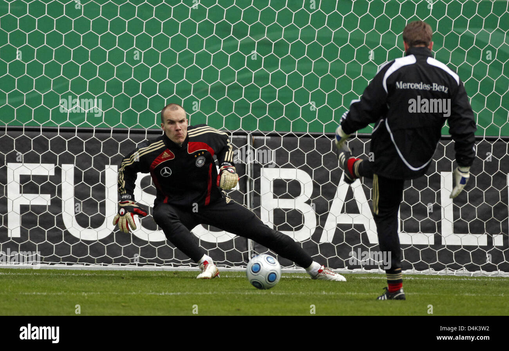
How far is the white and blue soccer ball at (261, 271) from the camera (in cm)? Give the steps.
Opposite edges: (263, 253), (263, 289)
Real size ≈ 21.7 cm
Size in the image = 289 − 253 = 36 px
Focal length ≈ 1280 px
Depth = focal length × real size / size in the image = 1280 × 21.7 / 36 = 771.6 cm
